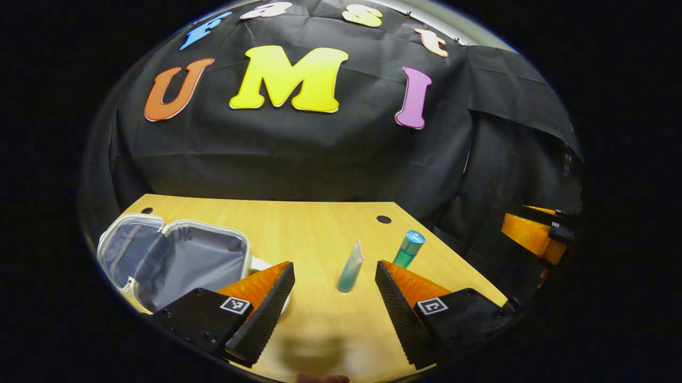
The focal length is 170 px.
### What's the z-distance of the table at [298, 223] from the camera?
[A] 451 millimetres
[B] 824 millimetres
A

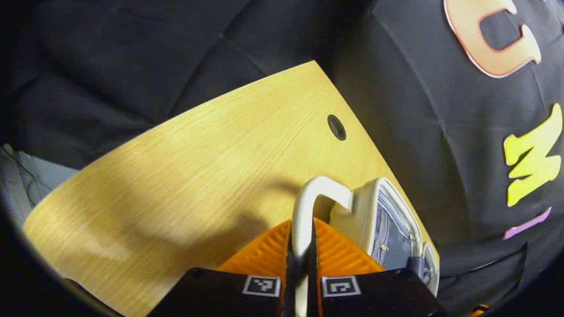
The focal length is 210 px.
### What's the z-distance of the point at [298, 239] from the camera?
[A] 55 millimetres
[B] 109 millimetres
B

